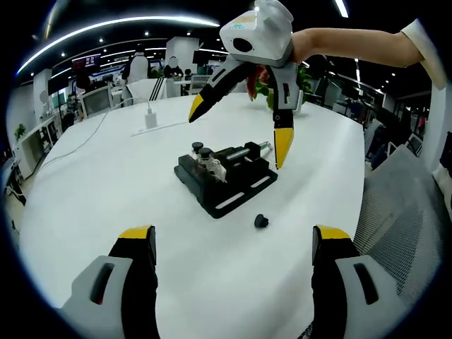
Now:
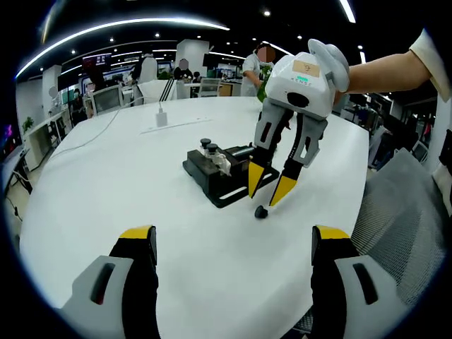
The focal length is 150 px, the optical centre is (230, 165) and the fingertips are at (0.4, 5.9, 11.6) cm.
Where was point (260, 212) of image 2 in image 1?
[261, 222]
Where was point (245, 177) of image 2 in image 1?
[241, 182]
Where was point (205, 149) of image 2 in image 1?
[197, 154]
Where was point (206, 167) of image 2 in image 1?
[200, 174]
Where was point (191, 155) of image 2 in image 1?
[183, 160]
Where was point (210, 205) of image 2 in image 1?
[205, 216]
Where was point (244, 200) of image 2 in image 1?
[242, 209]
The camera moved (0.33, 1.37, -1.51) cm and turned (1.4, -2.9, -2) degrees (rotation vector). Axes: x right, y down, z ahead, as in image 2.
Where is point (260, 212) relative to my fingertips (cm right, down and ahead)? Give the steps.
Same point in image 1: (261, 222)
Lens distortion: small
Without the rotation = (261, 222) rotated by (-1.4, 2.9, 2) degrees = (267, 228)
Shift in y = 228 - 212 = 16 px
Pixels from centre = 228 - 165 = 63 px
Depth = (focal length * move down - pixels from centre * move ahead) / shift = (150 * 1.37 - 63 * (-1.51)) / 16 = (205.5 - (-95.13)) / 16 = 300.63 / 16 = 18.8 cm
Right of the camera ≈ 3.9 cm
Down from the camera ≈ 6.2 cm
Offset = (right, down, depth) - fingertips = (3.9, 6.2, 18.8) - (0.4, 5.9, 11.6) = (3.5, 0.3, 7.2) cm
If I closed now, would that point be between the fingertips? no
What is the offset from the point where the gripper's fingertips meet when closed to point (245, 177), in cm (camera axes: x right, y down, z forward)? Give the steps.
Same point in image 1: (241, 182)
Lens distortion: small
Without the rotation = (241, 182) rotated by (-1.4, 2.9, 2) degrees = (248, 186)
Shift in y = 186 - 177 = 9 px, too small to triangulate
Depth ≈ 25.2 cm
Right of the camera = (x - centre x) * depth / focal length = (245 - 230) * 25.2 / 150 = 2.5 cm
Down from the camera = (y - centre y) * depth / focal length = (177 - 165) * 25.2 / 150 = 2.0 cm
Offset = (right, down, depth) - fingertips = (2.5, 2.0, 25.2) - (0.4, 5.9, 11.6) = (2.1, -3.9, 13.6) cm
If I closed now, would that point be between the fingertips? no
